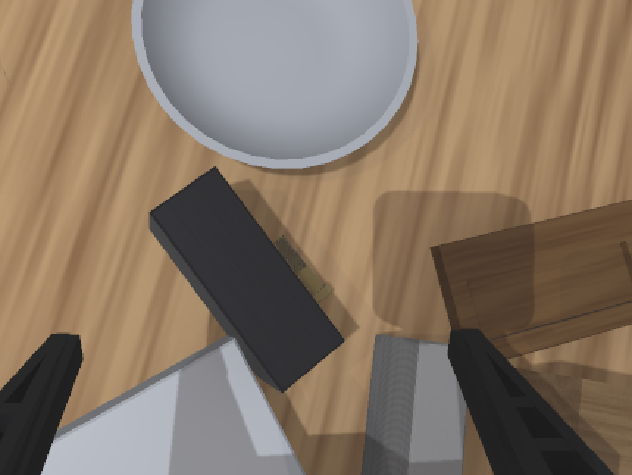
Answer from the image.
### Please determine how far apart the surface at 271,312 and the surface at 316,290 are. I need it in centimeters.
4.2

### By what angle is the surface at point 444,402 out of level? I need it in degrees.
0

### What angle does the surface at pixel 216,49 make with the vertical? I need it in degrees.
90

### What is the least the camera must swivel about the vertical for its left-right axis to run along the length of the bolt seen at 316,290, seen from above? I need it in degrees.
51

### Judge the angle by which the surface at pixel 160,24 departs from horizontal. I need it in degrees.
49

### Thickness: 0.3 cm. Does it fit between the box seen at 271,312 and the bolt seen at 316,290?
yep

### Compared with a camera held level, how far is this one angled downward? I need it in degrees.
75

